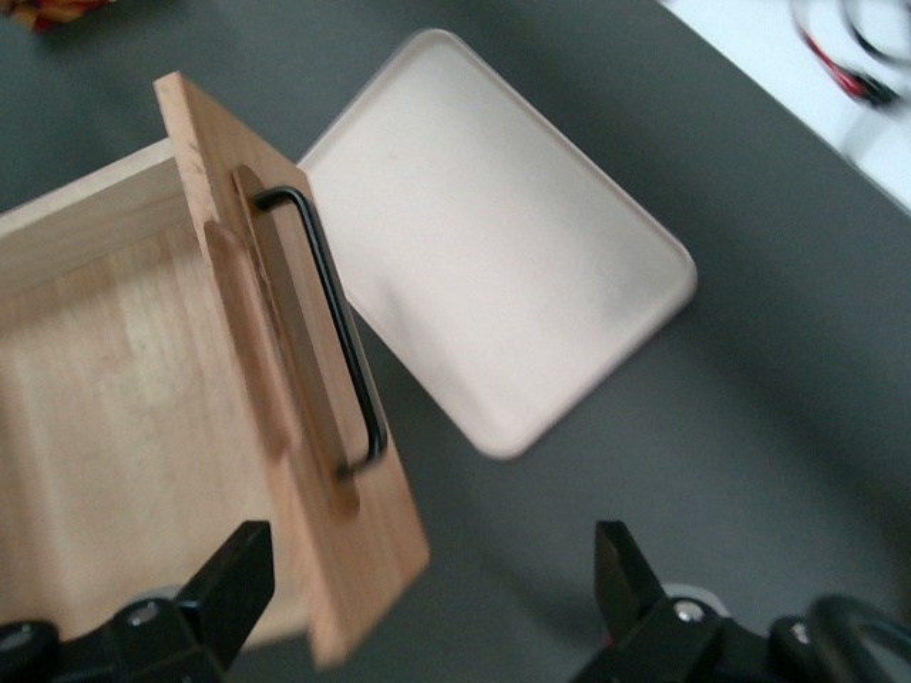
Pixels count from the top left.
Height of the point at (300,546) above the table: 35.3 cm.
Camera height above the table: 54.2 cm.
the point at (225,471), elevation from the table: 23.0 cm.
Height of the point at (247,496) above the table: 23.2 cm.
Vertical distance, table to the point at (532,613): 0.0 cm.
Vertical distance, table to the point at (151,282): 22.3 cm.
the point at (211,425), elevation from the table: 22.6 cm.
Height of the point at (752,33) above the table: 0.0 cm.
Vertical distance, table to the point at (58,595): 23.3 cm.
